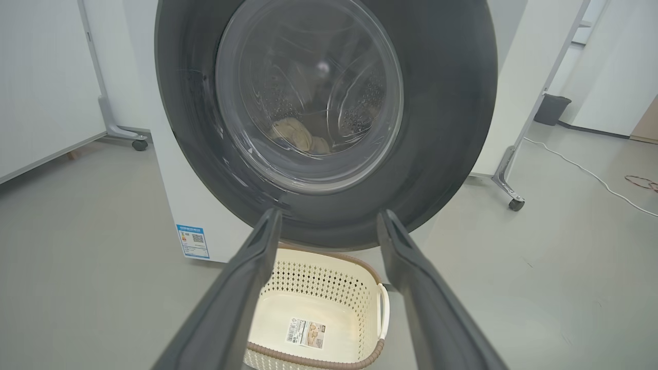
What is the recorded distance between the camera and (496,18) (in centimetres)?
33.3

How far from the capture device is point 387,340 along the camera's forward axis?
1.785 ft

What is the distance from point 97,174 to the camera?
0.984m

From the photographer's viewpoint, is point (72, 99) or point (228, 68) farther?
point (72, 99)

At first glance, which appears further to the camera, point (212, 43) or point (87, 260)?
point (87, 260)

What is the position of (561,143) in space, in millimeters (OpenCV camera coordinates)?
(2055, -320, 2127)

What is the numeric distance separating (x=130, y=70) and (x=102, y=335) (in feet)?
3.760

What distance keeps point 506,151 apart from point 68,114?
1956 mm

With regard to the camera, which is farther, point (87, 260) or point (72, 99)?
point (72, 99)

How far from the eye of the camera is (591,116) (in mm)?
2679

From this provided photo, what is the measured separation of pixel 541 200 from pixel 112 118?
2.193 metres

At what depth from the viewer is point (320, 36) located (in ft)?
1.289

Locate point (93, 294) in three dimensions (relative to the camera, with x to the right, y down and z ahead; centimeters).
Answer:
(-54.8, 26.8, 56.1)

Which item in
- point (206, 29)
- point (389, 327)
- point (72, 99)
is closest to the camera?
point (206, 29)

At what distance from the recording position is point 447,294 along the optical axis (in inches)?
2.53

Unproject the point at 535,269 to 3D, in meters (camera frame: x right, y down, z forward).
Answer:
(0.666, 0.288, 0.780)

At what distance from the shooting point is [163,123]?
45.9 centimetres

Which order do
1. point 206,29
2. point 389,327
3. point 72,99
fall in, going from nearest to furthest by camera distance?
point 206,29 < point 389,327 < point 72,99

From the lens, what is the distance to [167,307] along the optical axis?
557 millimetres

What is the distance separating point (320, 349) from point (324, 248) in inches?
9.58

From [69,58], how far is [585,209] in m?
2.433

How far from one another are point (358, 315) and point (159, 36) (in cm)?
63.5

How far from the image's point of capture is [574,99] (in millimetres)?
2701
